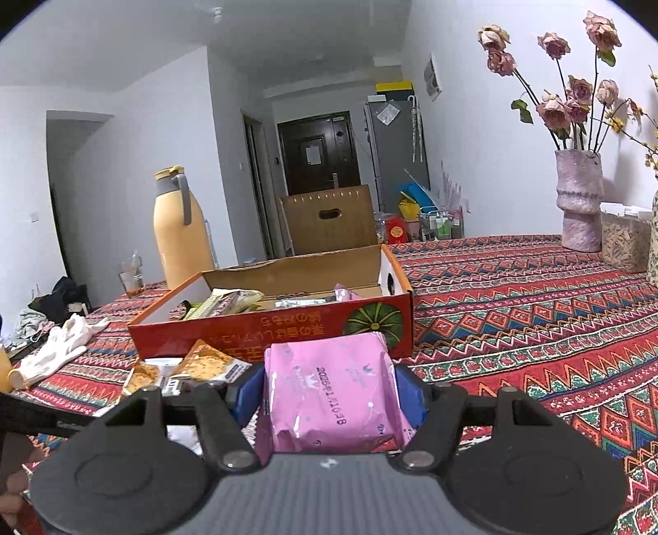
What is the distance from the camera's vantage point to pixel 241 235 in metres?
3.032

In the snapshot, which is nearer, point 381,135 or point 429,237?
point 429,237

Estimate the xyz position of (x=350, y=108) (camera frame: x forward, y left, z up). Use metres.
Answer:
(4.120, -0.318, 2.951)

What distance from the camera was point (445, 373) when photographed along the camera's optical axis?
262 mm

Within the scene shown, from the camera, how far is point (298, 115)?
13.927 ft

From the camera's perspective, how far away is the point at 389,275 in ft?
1.348

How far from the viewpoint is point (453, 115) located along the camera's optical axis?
1647mm

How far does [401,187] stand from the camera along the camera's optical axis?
288.5 centimetres

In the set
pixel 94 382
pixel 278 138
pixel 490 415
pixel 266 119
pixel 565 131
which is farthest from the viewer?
pixel 278 138

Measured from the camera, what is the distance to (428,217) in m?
1.955

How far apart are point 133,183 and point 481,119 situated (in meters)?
3.279

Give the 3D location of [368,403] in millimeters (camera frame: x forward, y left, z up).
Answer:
(113, -15, -41)

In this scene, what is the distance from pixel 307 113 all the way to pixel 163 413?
5085mm

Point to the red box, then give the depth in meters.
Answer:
(263, 329), 0.292 meters

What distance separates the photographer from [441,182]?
2.393 metres

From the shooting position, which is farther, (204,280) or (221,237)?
(221,237)

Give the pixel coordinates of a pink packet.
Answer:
[333, 395]

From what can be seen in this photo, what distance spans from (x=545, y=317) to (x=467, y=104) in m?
1.625

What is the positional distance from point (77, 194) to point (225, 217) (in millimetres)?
2267
